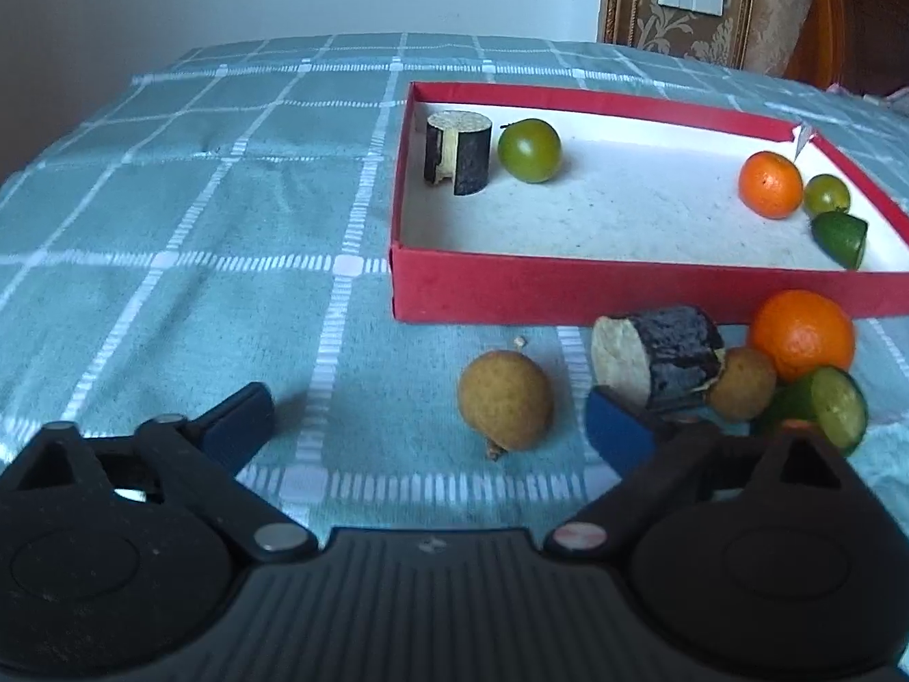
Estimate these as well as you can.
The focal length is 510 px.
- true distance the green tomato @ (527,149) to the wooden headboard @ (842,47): 119 centimetres
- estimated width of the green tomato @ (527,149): 3 centimetres
